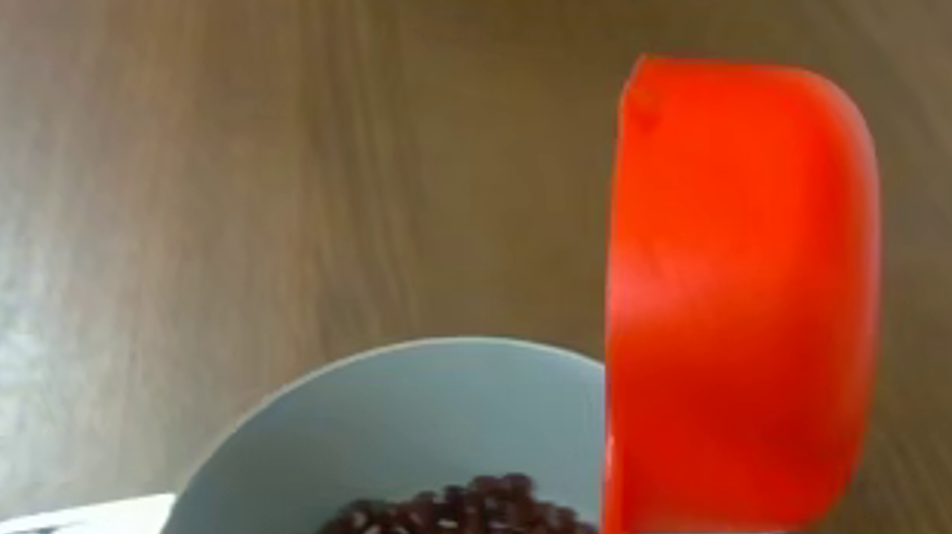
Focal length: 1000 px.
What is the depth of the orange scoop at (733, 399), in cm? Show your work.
Actual span ≈ 2.6 cm
Edges: (610, 393), (865, 406)
Span in the image = sqrt((865 - 610)^2 + (406 - 393)^2) = 255 px
Distance from the camera = focal length * actual span / span in the image = 1000 * 2.6 / 255 = 10.2 cm
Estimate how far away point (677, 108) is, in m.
0.105
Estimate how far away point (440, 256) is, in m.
0.381
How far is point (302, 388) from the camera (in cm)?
22.3
